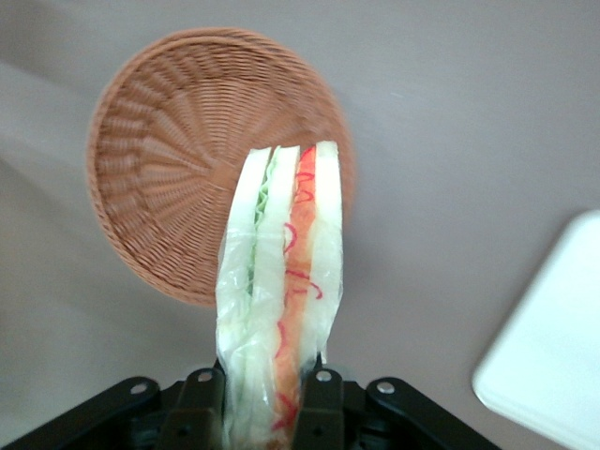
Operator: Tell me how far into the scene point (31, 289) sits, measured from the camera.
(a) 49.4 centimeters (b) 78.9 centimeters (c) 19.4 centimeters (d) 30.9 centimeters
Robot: a
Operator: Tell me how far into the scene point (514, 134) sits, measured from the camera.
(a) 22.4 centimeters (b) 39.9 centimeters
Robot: b
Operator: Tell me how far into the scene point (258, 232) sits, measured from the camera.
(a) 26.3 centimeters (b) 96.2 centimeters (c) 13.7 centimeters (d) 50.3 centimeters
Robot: c
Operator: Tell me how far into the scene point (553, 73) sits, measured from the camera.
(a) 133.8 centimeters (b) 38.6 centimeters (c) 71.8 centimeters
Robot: b
